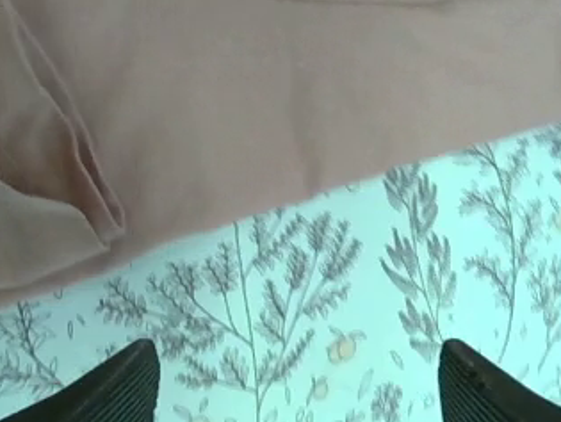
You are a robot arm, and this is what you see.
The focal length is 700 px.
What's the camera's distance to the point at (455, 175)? 30.0 cm.
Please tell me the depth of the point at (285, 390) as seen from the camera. 27.7 cm.
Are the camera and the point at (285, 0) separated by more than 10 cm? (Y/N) Y.
